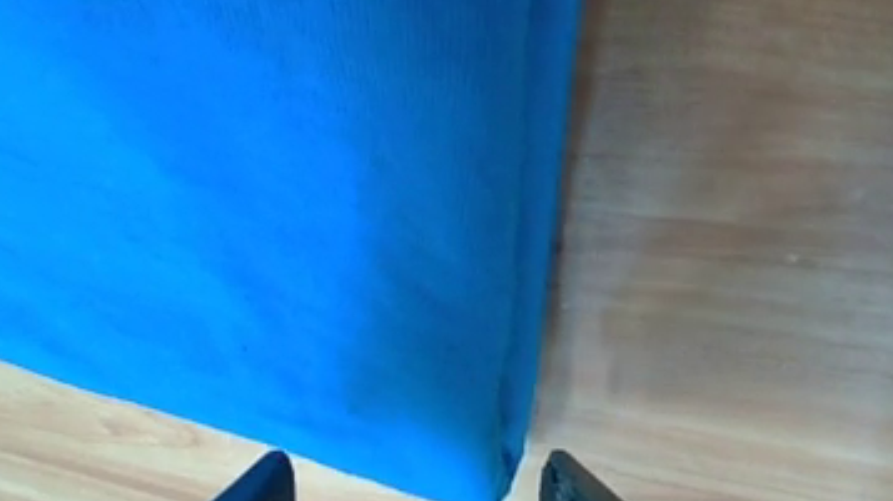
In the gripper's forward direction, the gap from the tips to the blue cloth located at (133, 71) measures 23 mm.
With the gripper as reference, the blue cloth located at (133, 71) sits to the left.
